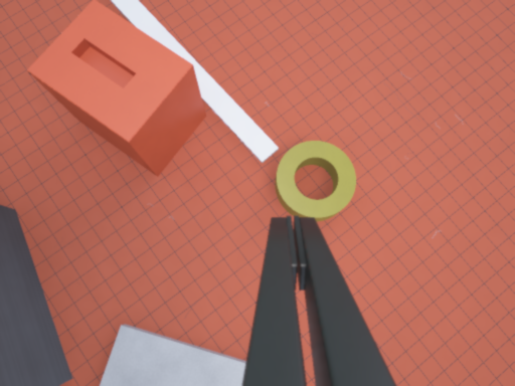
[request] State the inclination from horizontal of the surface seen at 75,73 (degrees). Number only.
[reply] 0
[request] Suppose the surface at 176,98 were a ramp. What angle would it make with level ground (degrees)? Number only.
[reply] 90
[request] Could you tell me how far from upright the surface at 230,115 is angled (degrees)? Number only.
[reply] 90
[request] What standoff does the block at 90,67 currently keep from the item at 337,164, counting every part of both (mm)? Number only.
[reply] 71
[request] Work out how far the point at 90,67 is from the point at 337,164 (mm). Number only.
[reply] 176
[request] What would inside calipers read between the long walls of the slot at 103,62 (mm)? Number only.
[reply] 12
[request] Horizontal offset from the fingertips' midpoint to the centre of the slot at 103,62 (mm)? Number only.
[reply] 153
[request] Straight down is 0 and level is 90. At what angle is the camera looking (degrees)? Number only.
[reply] 13
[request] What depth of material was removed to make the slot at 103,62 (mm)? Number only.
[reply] 9
